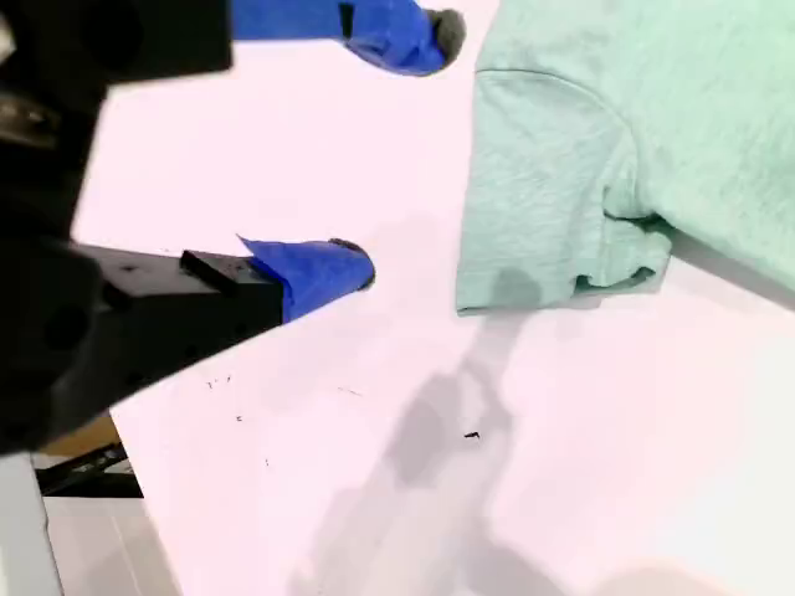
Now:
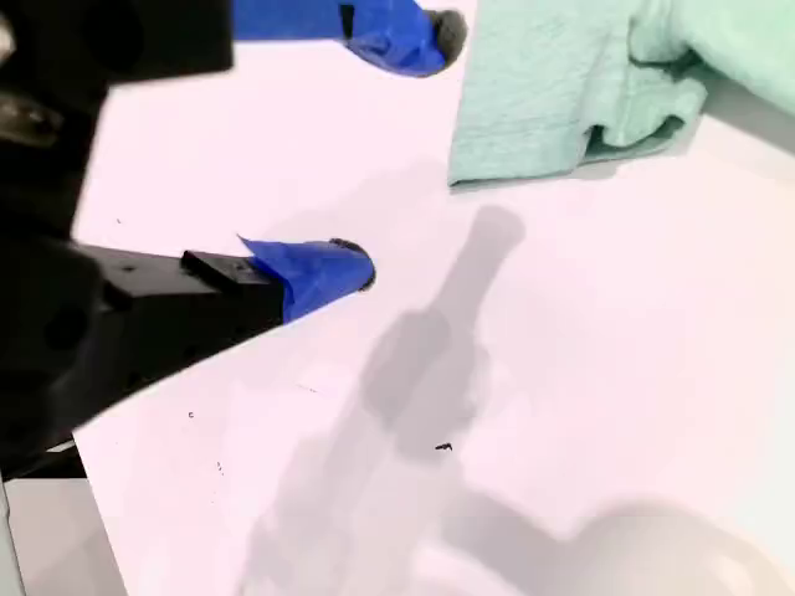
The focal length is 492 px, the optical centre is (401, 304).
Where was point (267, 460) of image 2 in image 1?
[306, 451]
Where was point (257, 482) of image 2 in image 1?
[297, 471]
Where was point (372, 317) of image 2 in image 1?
[398, 322]
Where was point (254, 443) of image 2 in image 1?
[292, 437]
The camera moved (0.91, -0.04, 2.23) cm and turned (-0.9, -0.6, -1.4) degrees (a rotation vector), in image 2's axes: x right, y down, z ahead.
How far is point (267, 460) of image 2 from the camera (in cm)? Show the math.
Same point in image 1: (306, 451)
Lens distortion: small
Without the rotation = (306, 451) rotated by (0.9, 0.6, 1.4) degrees = (308, 440)
Disparity in x = 308 - 267 = 41 px
Pixels from centre = 308 - 401 = -93 px
Depth = (focal length * move right - pixels from centre * move ahead) / disparity = (492 * 0.91 - (-93) * 2.23) / 41 = (447.72 - (-207.39)) / 41 = 655.11 / 41 = 16.0 cm
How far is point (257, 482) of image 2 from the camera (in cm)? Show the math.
Same point in image 1: (297, 471)
Lens distortion: small
Without the rotation = (297, 471) rotated by (0.9, 0.6, 1.4) degrees = (299, 460)
Disparity in x = 299 - 257 = 42 px
Pixels from centre = 299 - 401 = -102 px
Depth = (focal length * move right - pixels from centre * move ahead) / disparity = (492 * 0.91 - (-102) * 2.23) / 42 = (447.72 - (-227.46)) / 42 = 675.18 / 42 = 16.1 cm
